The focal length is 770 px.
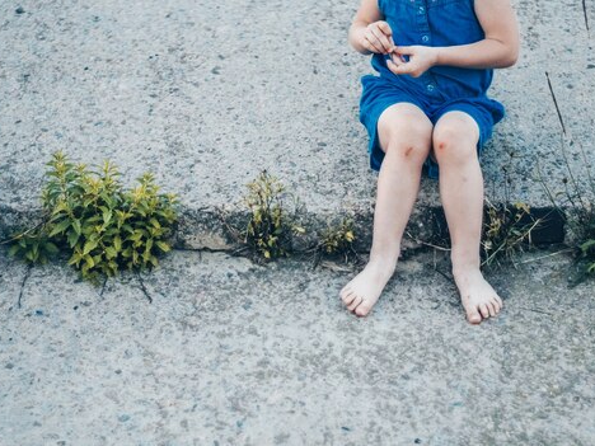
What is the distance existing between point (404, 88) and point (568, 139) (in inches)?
26.3

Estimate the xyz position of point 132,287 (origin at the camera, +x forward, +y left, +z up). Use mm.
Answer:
(2486, 530, -209)

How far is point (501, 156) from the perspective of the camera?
274 cm

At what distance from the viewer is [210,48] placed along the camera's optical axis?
3201mm

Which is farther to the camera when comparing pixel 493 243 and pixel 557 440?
pixel 493 243

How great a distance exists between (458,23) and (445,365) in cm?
110

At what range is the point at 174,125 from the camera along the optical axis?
2.87 m

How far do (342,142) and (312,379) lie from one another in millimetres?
958

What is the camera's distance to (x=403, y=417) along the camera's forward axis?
2092 millimetres

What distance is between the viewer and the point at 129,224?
2.48 m

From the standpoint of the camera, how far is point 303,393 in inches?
85.0

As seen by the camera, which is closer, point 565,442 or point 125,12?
point 565,442

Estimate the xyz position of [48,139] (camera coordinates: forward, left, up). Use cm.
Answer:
(282, 91, 31)

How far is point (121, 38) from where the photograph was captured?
10.7ft

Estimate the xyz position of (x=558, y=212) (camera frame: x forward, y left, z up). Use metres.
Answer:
(2.55, -0.86, 0.03)

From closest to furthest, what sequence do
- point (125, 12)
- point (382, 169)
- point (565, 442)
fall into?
point (565, 442) < point (382, 169) < point (125, 12)

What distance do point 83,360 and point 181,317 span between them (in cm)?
32

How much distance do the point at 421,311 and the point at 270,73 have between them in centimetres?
122

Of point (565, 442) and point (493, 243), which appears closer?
point (565, 442)

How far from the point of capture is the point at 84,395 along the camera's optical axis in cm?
216

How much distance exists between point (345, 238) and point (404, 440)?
0.73 meters

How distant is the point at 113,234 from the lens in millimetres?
2461

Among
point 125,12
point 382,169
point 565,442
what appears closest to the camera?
point 565,442
